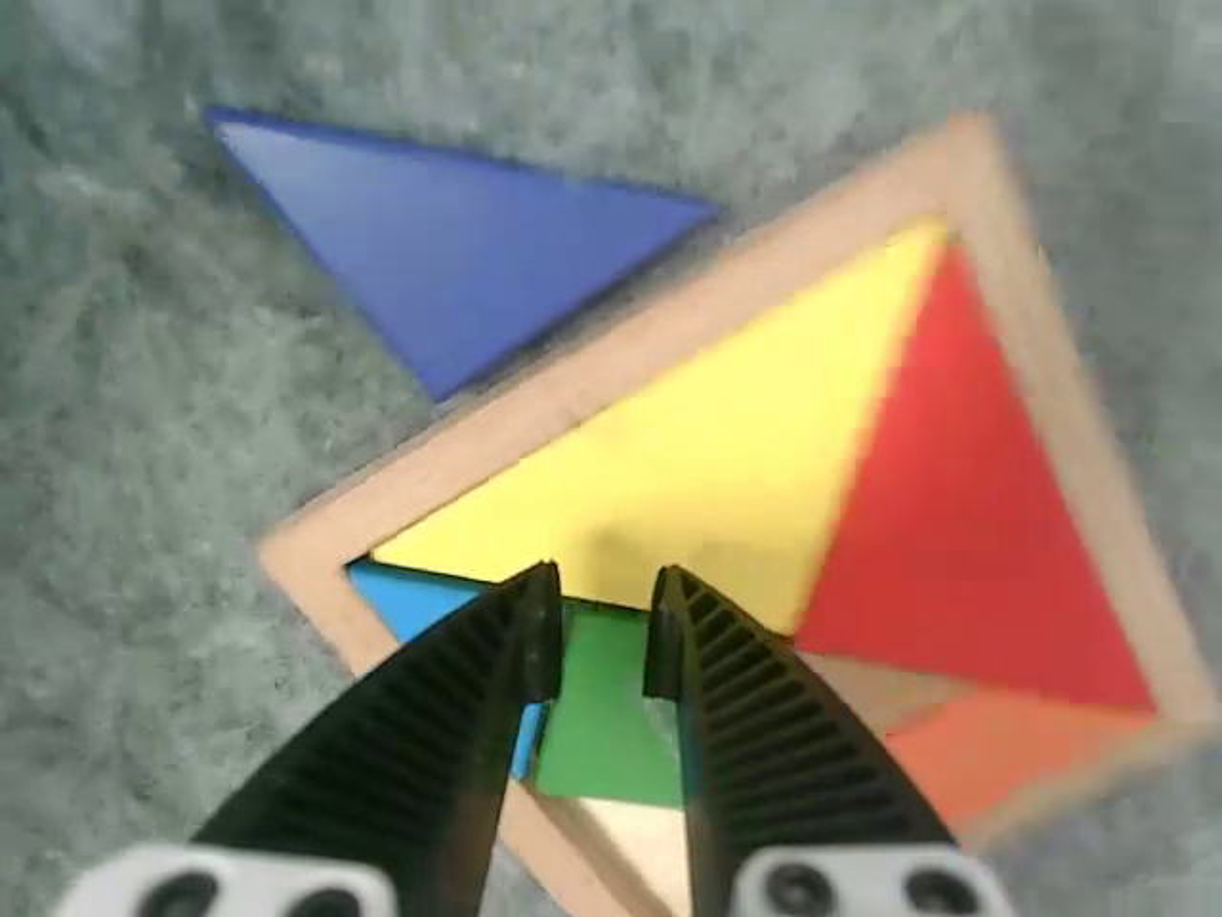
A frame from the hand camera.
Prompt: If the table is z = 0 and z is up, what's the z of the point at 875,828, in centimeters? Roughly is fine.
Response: 7

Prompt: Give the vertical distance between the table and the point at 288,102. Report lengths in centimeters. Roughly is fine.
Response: 0

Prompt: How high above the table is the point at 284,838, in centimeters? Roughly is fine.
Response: 7

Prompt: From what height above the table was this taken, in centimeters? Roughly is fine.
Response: 13

